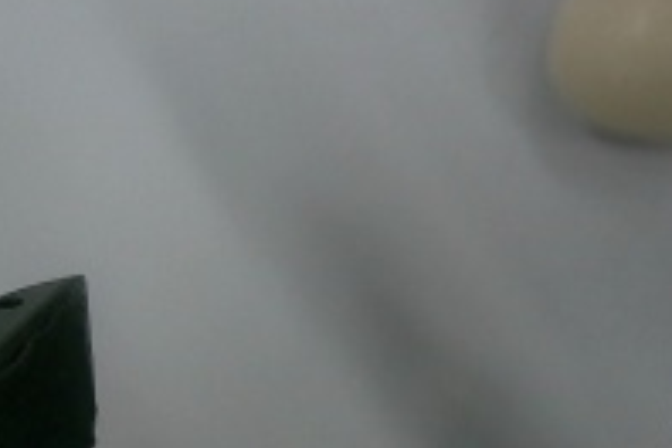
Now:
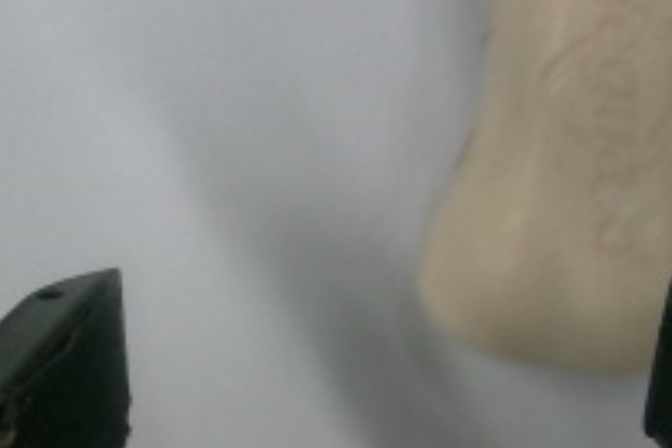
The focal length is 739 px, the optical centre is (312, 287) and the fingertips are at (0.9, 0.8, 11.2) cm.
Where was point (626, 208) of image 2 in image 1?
out of view
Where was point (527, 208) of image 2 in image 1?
out of view
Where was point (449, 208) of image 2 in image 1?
out of view
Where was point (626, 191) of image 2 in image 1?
out of view
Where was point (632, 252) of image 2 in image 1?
out of view
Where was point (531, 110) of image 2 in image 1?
out of view
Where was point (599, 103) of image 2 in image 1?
out of view
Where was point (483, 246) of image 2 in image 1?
[615, 12]
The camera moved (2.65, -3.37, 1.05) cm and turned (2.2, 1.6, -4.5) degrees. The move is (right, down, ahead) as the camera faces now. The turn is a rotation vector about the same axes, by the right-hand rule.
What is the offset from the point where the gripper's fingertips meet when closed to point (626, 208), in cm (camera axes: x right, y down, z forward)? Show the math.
Same point in image 1: out of view, so can't triangulate
Depth: about 12.0 cm
Right of the camera = (x - centre x) * depth / focal length = (626 - 312) * 12.0 / 739 = 5.1 cm
Down from the camera = (y - centre y) * depth / focal length = (208 - 287) * 12.0 / 739 = -1.3 cm
Offset = (right, down, depth) - fingertips = (5.1, -1.3, 12.0) - (0.9, 0.8, 11.2) = (4.2, -2.1, 0.8) cm
Between the fingers? no
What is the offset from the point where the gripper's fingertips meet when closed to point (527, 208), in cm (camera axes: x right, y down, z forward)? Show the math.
Same point in image 1: out of view, so can't triangulate
Depth: about 12.3 cm
Right of the camera = (x - centre x) * depth / focal length = (527 - 312) * 12.3 / 739 = 3.6 cm
Down from the camera = (y - centre y) * depth / focal length = (208 - 287) * 12.3 / 739 = -1.3 cm
Offset = (right, down, depth) - fingertips = (3.6, -1.3, 12.3) - (0.9, 0.8, 11.2) = (2.7, -2.1, 1.1) cm
Between the fingers? no
